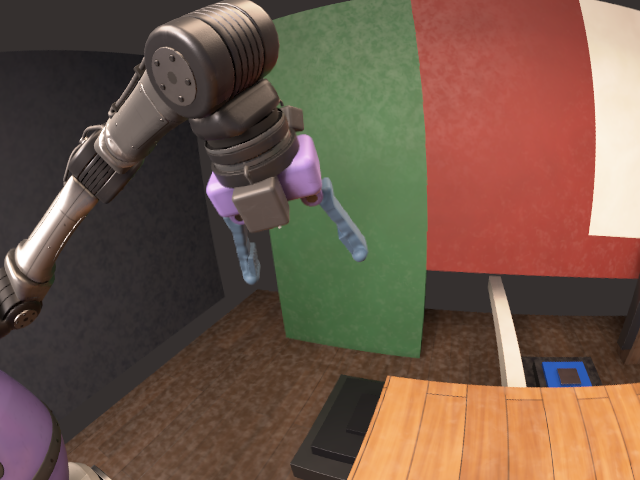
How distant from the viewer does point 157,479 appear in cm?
107.0

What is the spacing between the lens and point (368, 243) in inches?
70.27

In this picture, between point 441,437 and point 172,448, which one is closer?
point 441,437

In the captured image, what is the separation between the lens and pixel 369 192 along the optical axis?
1.686m

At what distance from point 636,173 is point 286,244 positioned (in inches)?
86.11

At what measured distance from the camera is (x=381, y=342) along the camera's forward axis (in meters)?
1.968

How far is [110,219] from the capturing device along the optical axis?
1.810m

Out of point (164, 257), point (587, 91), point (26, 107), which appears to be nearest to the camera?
point (587, 91)

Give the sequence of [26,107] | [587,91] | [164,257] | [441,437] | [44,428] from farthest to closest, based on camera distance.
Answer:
[164,257], [26,107], [587,91], [441,437], [44,428]

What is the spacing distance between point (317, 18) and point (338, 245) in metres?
1.357

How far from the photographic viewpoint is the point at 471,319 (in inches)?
87.29

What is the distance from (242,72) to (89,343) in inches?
88.84

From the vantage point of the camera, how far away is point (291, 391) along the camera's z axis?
1727 mm

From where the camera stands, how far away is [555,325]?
1.898 m

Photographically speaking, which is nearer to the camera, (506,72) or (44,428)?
(44,428)

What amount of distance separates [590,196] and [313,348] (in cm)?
201.1

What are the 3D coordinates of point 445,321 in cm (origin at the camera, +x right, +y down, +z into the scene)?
(98.6, 64.0, 225.3)

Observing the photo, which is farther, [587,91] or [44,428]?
[587,91]

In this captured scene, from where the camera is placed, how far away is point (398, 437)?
603 mm

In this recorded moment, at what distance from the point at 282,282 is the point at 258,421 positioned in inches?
37.45

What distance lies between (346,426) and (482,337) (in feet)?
4.297

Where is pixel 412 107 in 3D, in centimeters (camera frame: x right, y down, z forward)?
(47.3, -67.7, 144.5)

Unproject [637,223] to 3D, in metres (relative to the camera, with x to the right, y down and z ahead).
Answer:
(1.764, -0.092, 1.080)
